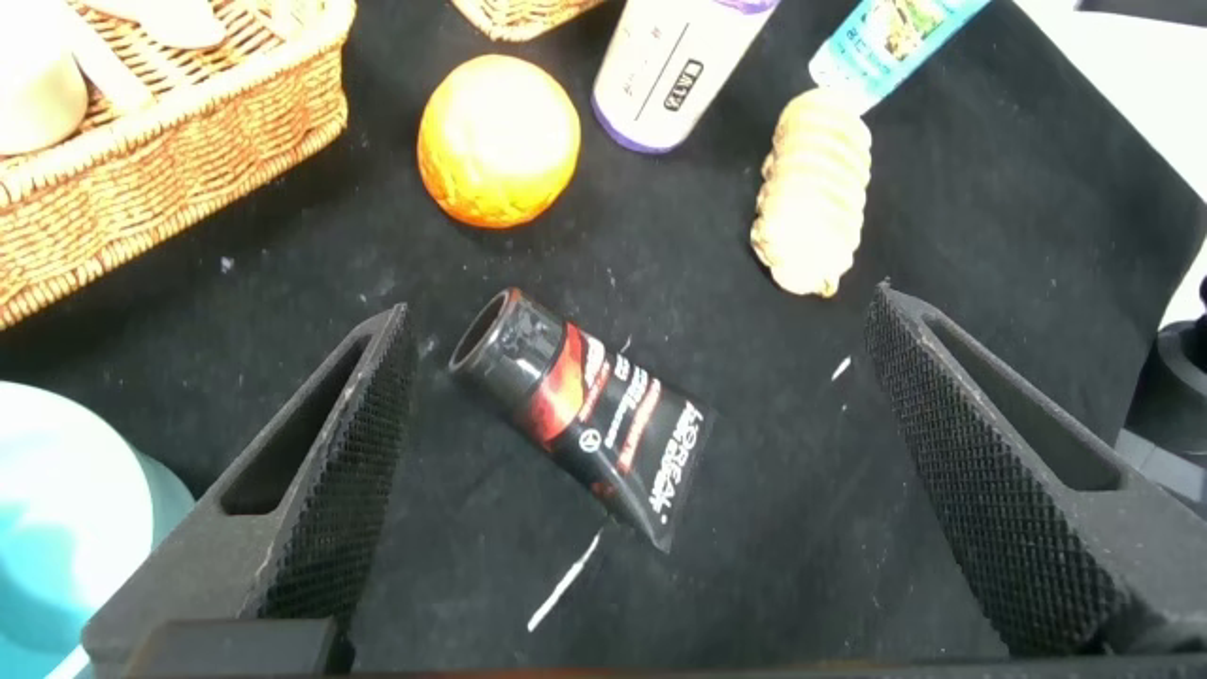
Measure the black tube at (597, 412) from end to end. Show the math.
Physical size ≈ 12.7 cm
Endpoints: (477, 319), (689, 483)
Size in the image = sqrt((689 - 477)^2 + (483 - 319)^2) = 268 px
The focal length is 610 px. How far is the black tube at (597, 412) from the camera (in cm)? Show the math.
Depth = focal length * physical size / size in the image = 610 * 12.7 / 268 = 28.9 cm
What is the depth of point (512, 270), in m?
0.304
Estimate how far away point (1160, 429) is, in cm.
46.4
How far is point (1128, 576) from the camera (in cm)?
6.5
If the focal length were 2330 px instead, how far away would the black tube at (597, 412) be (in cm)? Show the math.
Depth = focal length * physical size / size in the image = 2330 * 12.7 / 268 = 110.4 cm
